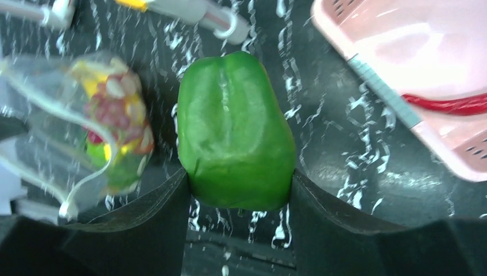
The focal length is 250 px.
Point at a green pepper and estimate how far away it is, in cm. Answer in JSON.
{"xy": [235, 149], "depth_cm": 12.3}
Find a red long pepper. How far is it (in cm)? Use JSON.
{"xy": [447, 106], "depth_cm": 24.9}
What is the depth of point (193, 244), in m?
0.442
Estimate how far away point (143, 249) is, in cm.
7.0
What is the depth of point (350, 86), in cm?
30.2
